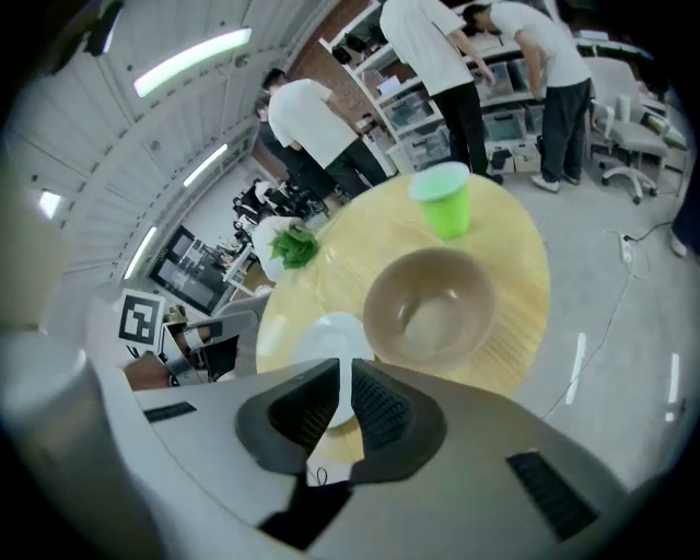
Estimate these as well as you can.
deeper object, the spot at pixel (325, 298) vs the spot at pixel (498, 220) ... The spot at pixel (325, 298).
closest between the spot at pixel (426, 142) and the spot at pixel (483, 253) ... The spot at pixel (483, 253).
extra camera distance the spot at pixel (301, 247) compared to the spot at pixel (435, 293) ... 277 millimeters.
